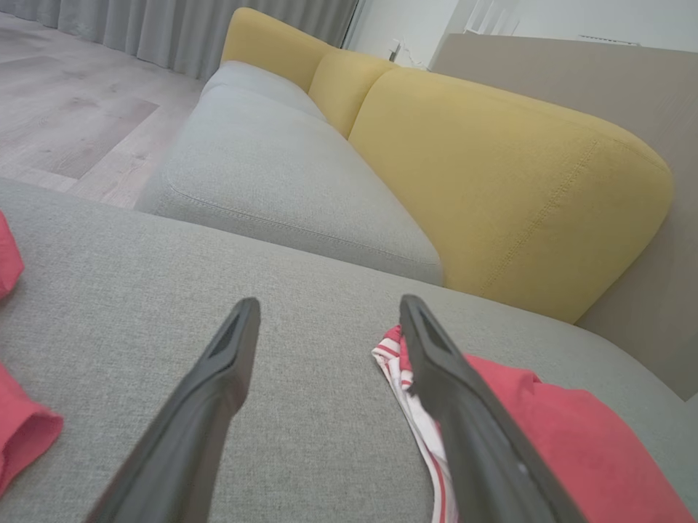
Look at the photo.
Q: Distance of the spot at (243, 201) relative to the spot at (35, 220) in metres? No need to be exact.
A: 0.29
Q: Compare the spot at (505, 496) with the spot at (35, 220): which one is closer to the camera?
A: spot at (505, 496)
Q: Work out how far the spot at (432, 218) is from the camera's viewpoint. Give it in metres. No need to be exact.
A: 0.87
Q: Does the spot at (243, 201) appear deeper in the image than the spot at (243, 455)? Reply YES or NO.
A: YES
Q: Checking: how far is the spot at (345, 147) from the spot at (432, 218) in metres? No need to be exact.
A: 0.46
Q: Which one is closer up, the spot at (309, 80) or the spot at (345, 147)?
A: spot at (345, 147)
Q: What's the 3D distance the spot at (309, 80) to the spot at (243, 455) in metres? No need to be exact.
A: 2.75
